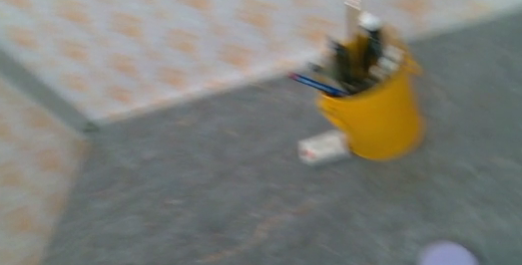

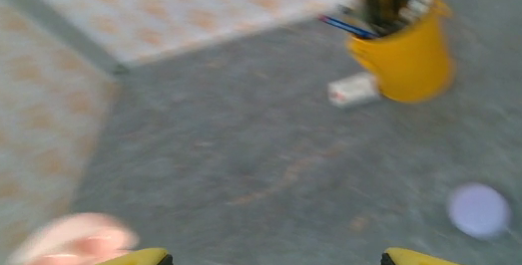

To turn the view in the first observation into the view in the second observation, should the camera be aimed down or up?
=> Down.
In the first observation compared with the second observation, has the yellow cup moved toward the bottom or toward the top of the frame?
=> Toward the bottom.
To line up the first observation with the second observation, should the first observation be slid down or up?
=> Up.
